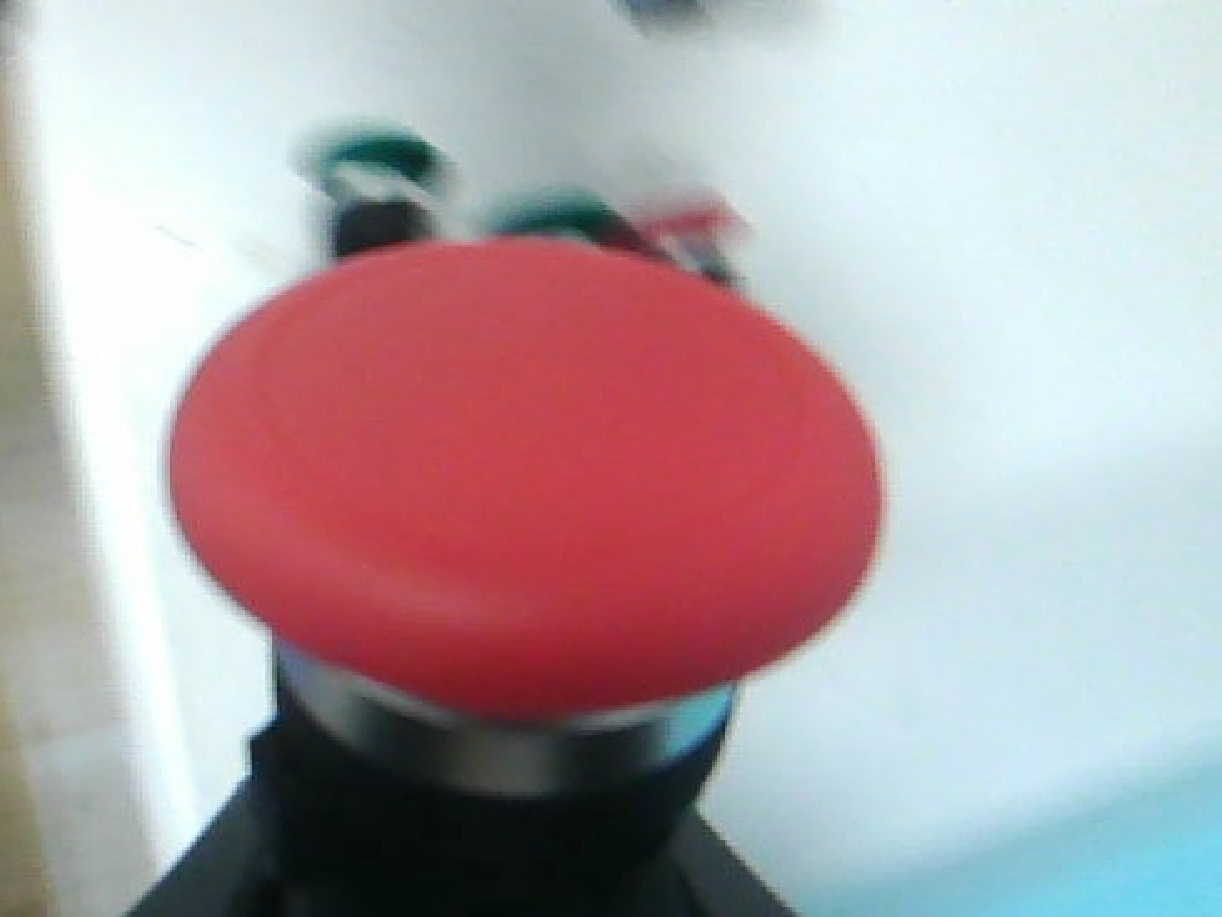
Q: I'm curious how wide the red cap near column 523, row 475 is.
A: 44 millimetres
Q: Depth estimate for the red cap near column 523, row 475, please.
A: 73 millimetres
